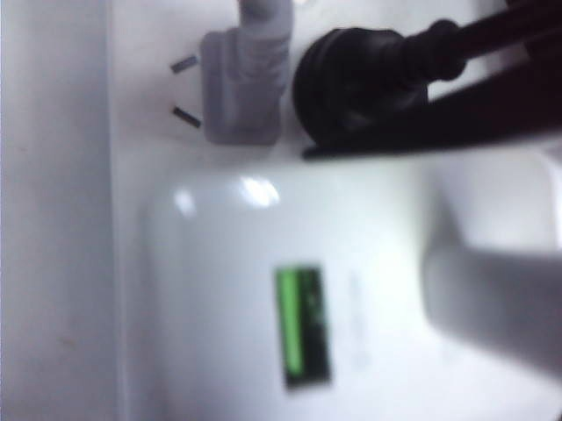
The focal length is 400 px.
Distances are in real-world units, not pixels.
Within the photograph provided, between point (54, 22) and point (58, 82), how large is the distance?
0.016 meters

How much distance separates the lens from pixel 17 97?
0.329 ft

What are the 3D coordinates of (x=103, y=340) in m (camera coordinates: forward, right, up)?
(0.100, -0.046, -0.032)

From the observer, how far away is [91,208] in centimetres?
10.4

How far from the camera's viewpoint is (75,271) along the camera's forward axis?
103 millimetres

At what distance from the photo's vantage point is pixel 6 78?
100mm

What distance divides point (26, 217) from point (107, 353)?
0.040 metres

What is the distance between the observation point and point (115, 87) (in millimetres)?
102

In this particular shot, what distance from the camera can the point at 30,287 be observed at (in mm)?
101

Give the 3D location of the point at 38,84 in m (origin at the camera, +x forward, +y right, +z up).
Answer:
(0.102, -0.064, 0.032)

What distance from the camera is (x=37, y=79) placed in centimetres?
10.2

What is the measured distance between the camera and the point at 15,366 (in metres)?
0.095

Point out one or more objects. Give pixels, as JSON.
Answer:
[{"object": "small white plug", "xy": [238, 87]}]

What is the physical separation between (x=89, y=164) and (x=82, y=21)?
38mm

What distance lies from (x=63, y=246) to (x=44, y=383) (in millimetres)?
33
